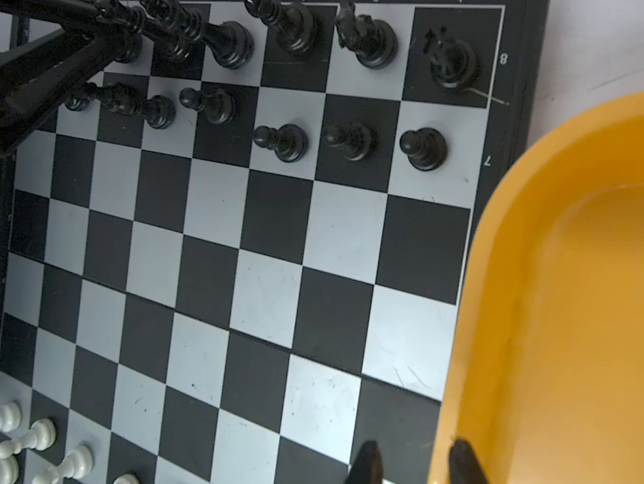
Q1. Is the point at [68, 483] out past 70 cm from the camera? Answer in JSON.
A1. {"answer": false}

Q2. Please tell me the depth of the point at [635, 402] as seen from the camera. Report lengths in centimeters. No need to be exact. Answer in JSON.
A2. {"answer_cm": 14}

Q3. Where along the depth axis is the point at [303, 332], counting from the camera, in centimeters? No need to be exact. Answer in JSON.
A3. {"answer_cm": 20}

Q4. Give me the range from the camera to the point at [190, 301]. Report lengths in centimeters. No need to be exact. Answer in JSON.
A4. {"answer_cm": 24}

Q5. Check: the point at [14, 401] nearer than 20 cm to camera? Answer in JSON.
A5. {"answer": false}

